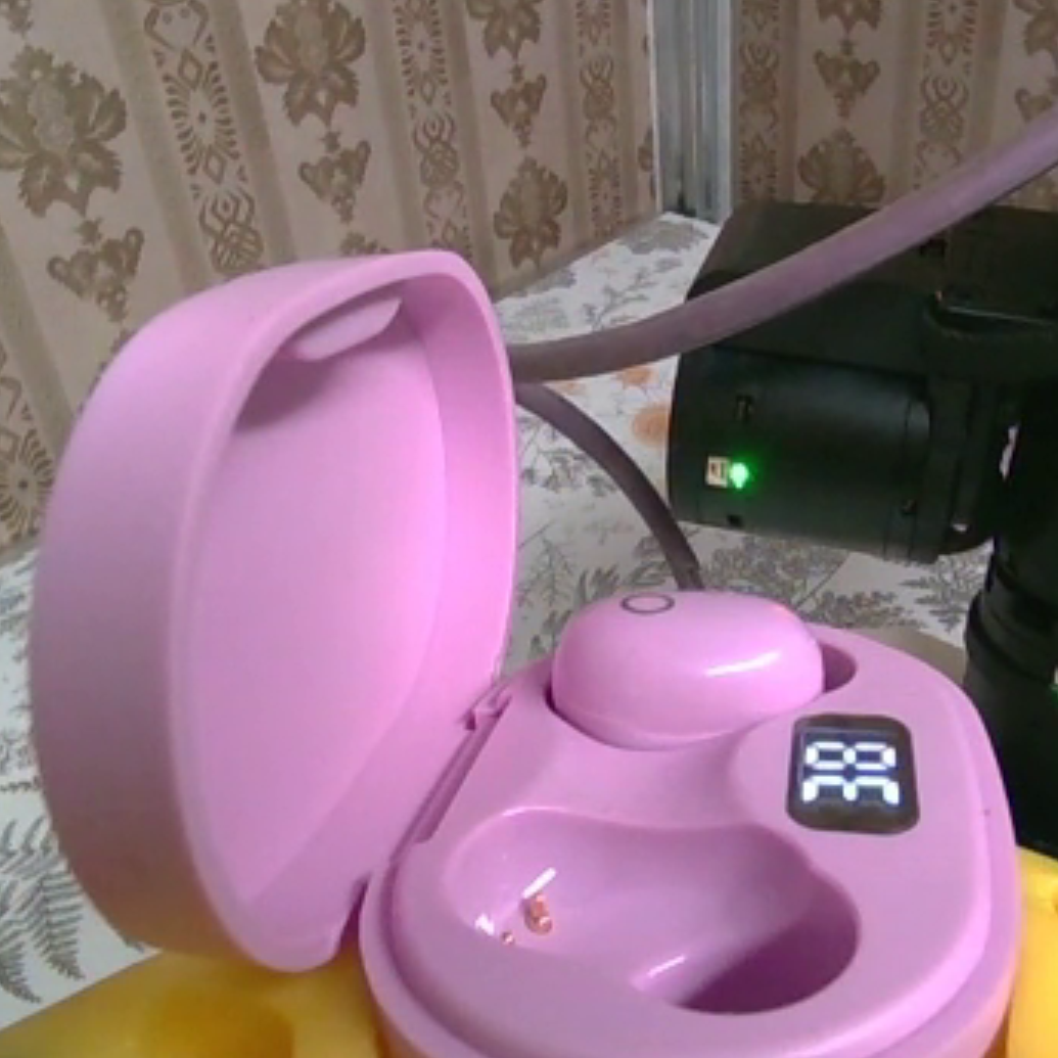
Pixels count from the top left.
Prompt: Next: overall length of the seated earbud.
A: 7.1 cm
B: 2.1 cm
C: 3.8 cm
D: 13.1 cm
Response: B: 2.1 cm

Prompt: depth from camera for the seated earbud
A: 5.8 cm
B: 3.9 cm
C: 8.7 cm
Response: C: 8.7 cm

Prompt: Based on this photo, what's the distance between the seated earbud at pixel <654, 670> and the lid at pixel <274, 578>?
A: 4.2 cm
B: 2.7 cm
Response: B: 2.7 cm

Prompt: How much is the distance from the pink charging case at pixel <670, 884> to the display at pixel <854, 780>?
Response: 1.4 cm.

